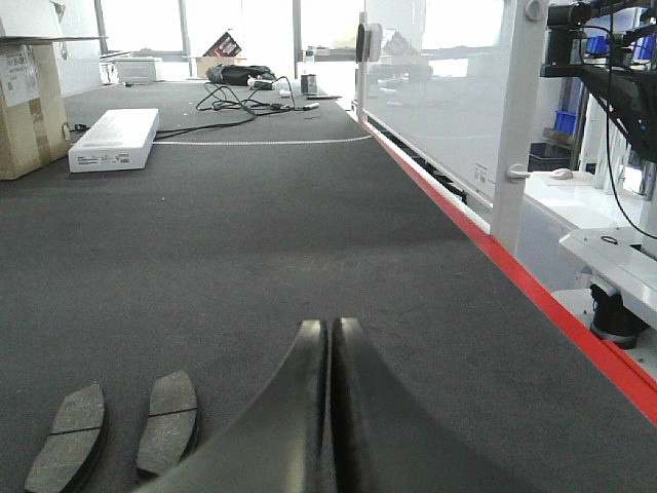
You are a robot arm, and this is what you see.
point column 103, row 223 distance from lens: 28.9 in.
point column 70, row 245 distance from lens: 26.0 in.
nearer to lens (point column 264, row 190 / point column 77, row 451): Point column 77, row 451.
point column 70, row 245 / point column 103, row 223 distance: 3.2 in.
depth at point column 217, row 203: 32.2 in.
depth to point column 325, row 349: 4.1 in.
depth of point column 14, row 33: 36.4 in.
